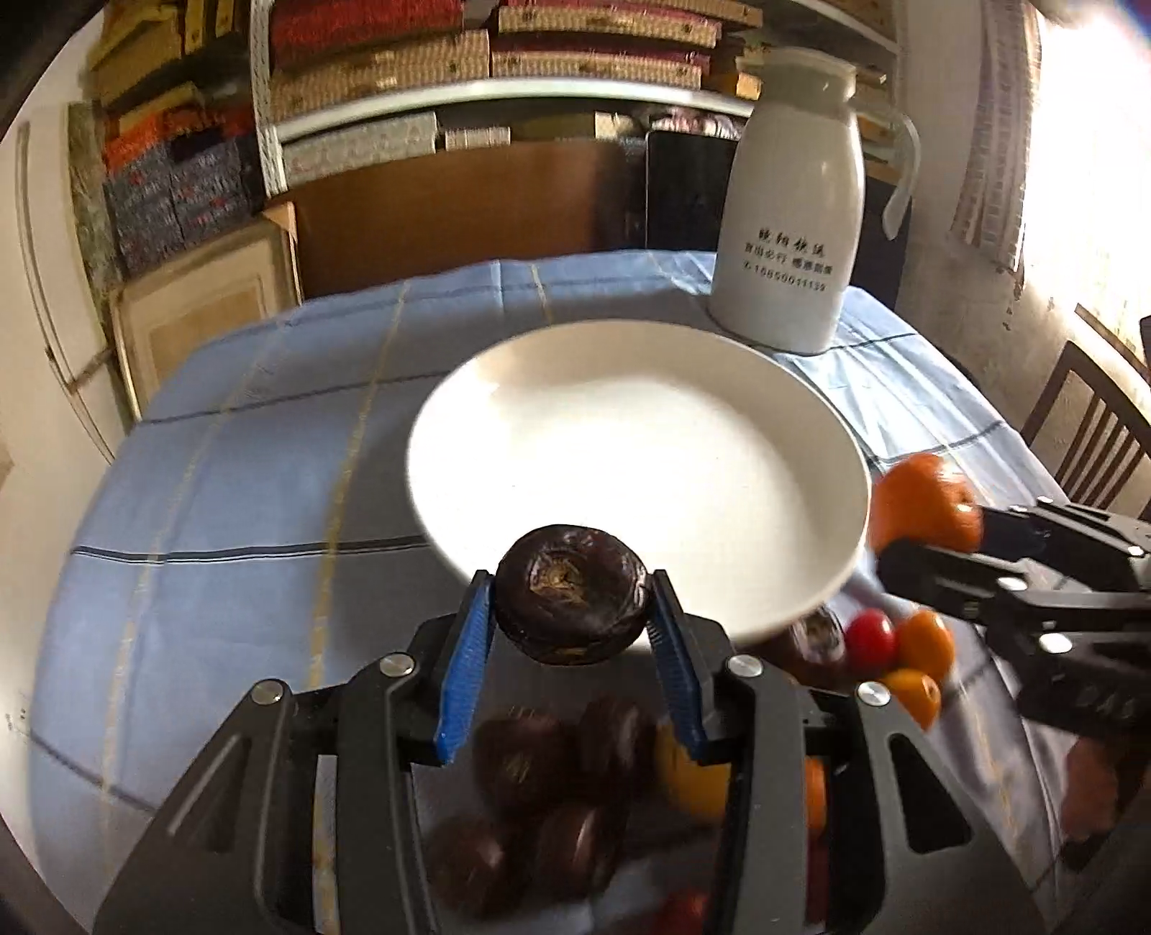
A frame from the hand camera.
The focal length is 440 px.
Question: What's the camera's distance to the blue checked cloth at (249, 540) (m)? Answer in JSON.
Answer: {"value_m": 0.215}

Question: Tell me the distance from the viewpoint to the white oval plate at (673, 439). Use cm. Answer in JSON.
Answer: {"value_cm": 27.1}

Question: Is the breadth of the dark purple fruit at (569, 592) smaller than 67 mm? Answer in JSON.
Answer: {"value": true}

